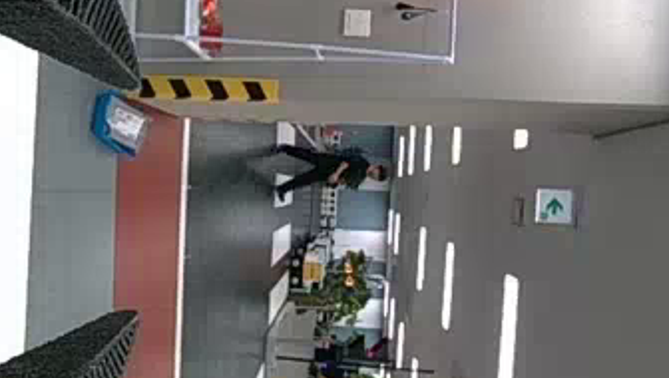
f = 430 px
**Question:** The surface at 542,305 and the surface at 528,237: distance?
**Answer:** ~0.6m.

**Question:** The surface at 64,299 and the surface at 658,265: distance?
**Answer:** ~2.8m.

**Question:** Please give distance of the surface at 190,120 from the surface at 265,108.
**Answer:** ~1.0m.

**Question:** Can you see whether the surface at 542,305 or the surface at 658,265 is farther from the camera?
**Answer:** The surface at 542,305.

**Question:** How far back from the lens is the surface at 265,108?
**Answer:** ~2.4m.

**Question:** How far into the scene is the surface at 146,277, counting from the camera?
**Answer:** ~2.5m.

